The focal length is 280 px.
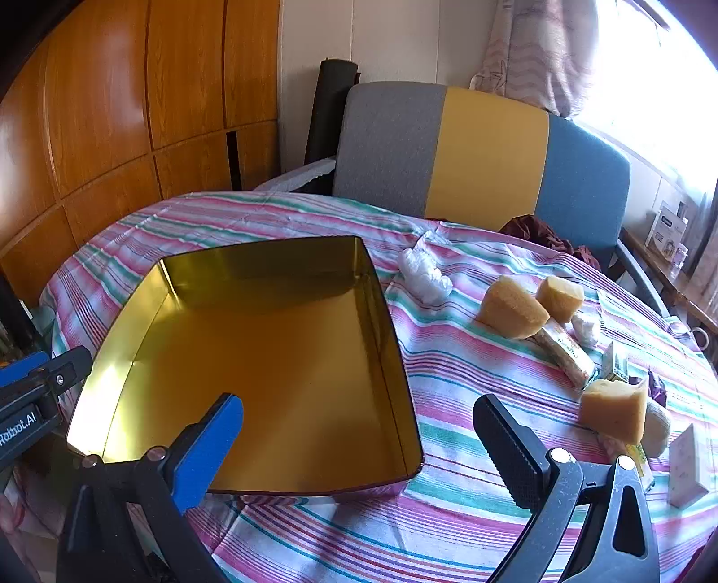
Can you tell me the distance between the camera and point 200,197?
62.7 centimetres

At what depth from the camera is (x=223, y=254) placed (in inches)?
12.48

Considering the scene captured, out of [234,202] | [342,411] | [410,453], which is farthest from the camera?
[234,202]

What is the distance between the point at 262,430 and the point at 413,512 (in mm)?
132

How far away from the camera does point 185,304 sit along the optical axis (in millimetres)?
305

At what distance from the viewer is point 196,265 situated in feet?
1.038

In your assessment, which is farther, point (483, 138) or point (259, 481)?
point (483, 138)

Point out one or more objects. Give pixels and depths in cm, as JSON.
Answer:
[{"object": "crumpled white plastic wad", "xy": [424, 271], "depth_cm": 31.5}, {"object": "striped tablecloth", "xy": [449, 385], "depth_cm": 23.0}, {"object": "wrapped bar", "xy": [568, 352], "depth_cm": 24.5}]

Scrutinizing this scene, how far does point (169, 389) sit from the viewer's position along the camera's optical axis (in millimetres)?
215

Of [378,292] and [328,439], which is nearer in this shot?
[328,439]

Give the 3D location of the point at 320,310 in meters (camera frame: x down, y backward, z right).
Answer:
(-0.003, -0.304, -0.041)

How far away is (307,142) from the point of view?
1.043 meters

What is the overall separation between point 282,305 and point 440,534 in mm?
274

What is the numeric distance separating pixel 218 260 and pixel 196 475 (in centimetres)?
30.8

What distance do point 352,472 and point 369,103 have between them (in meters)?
1.109

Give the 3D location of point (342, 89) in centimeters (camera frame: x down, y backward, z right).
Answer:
(-94.7, -87.9, -6.5)

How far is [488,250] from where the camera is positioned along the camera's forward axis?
1.364 feet

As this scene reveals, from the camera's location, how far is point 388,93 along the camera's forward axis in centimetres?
77.7
